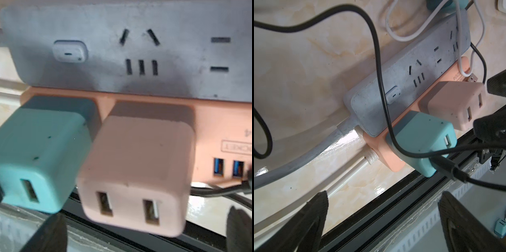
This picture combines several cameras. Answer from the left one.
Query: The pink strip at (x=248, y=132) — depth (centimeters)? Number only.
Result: 12
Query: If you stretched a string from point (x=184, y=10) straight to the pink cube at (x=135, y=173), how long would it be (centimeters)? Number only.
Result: 6
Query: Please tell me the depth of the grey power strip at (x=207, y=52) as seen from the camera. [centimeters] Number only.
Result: 11
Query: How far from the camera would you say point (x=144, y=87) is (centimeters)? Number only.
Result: 13
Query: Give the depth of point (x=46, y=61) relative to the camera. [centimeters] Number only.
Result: 14
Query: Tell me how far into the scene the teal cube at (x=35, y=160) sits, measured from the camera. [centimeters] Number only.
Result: 12
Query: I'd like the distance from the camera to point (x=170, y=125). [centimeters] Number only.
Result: 12
